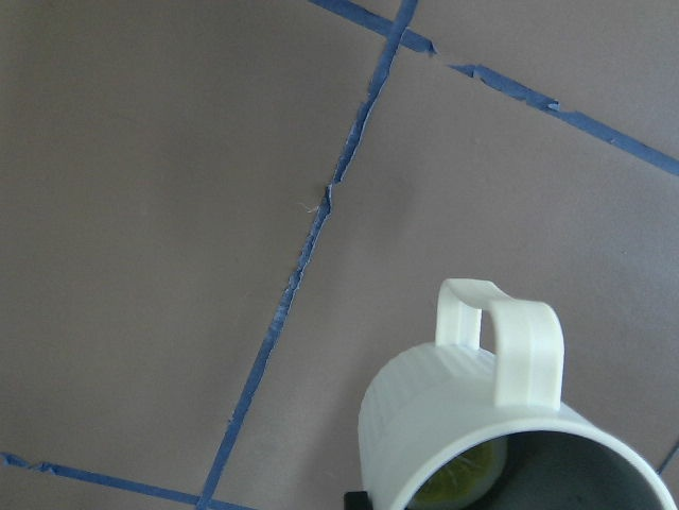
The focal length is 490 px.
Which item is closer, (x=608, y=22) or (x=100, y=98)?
(x=100, y=98)

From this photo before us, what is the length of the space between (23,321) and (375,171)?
0.876ft

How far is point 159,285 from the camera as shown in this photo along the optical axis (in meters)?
0.35

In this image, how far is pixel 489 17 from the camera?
31.8cm

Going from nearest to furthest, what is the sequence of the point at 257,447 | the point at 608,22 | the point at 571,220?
the point at 608,22 → the point at 571,220 → the point at 257,447

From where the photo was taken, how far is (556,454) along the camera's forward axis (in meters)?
0.17

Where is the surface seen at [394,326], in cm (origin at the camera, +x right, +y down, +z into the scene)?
(4.2, 5.3, 38.2)

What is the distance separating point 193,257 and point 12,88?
0.15 m

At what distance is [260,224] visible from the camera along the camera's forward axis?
344 millimetres

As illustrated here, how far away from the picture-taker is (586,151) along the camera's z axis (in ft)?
1.17

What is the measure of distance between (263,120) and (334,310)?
0.478 feet

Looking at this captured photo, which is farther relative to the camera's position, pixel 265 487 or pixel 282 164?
pixel 265 487

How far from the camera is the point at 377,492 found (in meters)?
0.15

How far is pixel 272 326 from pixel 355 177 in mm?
127

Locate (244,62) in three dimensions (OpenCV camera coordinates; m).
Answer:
(-0.060, -0.123, 0.309)

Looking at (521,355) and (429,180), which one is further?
(429,180)

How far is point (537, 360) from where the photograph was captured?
0.14 meters

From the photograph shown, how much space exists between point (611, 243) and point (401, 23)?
0.23 meters

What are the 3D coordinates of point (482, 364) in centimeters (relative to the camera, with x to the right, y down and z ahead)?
(5.1, 3.8, 17.6)

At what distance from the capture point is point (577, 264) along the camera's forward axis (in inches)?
15.10

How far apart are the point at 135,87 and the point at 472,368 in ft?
0.86

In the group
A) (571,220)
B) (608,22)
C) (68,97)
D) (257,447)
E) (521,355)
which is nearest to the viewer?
(521,355)

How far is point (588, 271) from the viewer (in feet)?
1.27
